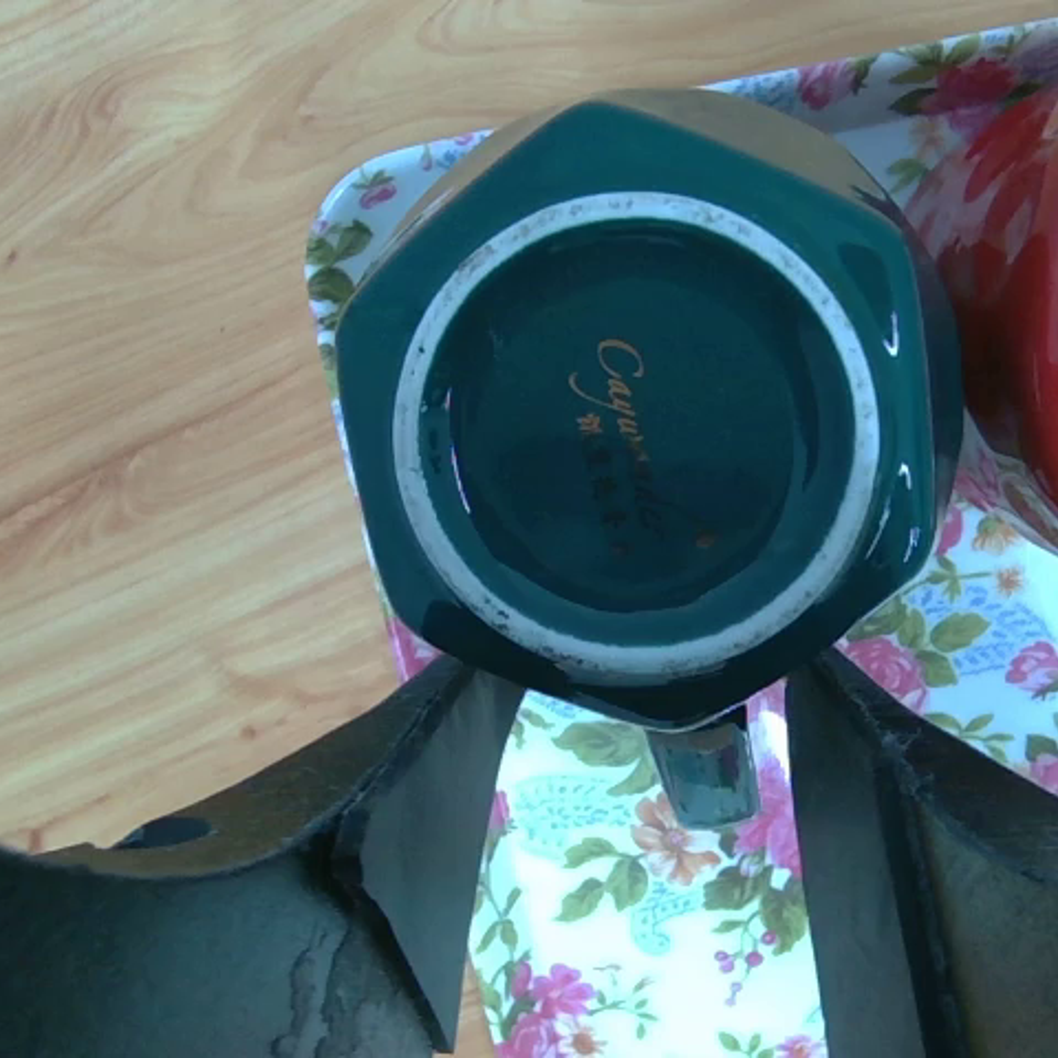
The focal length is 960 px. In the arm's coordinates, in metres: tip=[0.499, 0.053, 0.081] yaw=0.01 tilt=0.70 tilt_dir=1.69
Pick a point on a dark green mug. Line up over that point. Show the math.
Dark green mug: pixel (651, 351)
Going straight down, the gripper lands at: (642, 649)
Offset right in the picture ≈ 0.003 m
Offset up in the picture ≈ 0.046 m
Picture right, in the arm's axes = (cos(yaw), sin(yaw)) = (cos(0.01), sin(0.01)) = (1.000, 0.010)
Picture up, in the arm's axes = (-sin(yaw), cos(yaw)) = (-0.010, 1.000)
Move = offset right · picture right + offset up · picture up = 0.003 · (1.000, 0.010) + 0.046 · (-0.010, 1.000) = (0.003, 0.046) m
New position = tip + move = (0.499, 0.053) + (0.003, 0.046) = (0.502, 0.099) m
Distance to move = √(0.003² + 0.046²) = 0.046 m
Lined up to begin with (within 0.02 m)? 0.046 ≥ 0.02, so no
